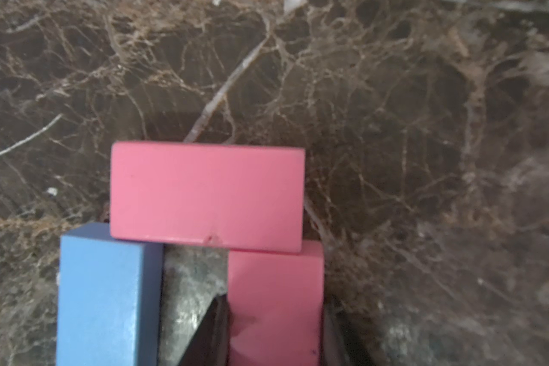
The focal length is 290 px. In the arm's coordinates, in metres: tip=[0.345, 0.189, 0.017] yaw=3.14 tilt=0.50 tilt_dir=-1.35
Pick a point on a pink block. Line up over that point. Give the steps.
Pink block: at (274, 353)
Where the gripper would land: (274, 312)
Error right in the picture ≈ 0.001 m
Error up in the picture ≈ -0.007 m
Picture right, in the arm's axes = (cos(yaw), sin(yaw)) = (cos(3.14), sin(3.14)) = (-1.000, 0.002)
Picture up, in the arm's axes = (-sin(yaw), cos(yaw)) = (-0.002, -1.000)
Move = error right * picture right + error up * picture up = 0.001 * (-1.000, 0.002) + (-0.007) * (-0.002, -1.000) = (-0.001, 0.007) m
Target = tip + move = (0.345, 0.189) + (-0.001, 0.007) = (0.344, 0.196) m
Length of the move = sqrt((-0.001)^2 + 0.007^2) = 0.007 m
Lined up to begin with (within 0.02 m)? 0.007 < 0.02, so yes
